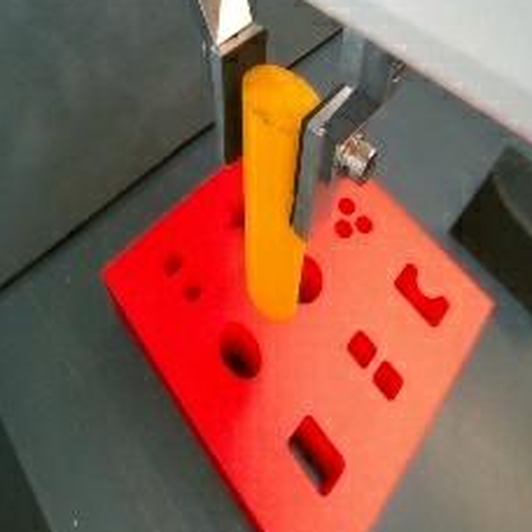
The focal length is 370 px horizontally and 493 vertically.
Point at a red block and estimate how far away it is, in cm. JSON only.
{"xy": [313, 421], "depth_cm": 25.6}
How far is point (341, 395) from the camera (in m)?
0.26
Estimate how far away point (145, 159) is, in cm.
38.0
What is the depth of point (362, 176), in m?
0.11
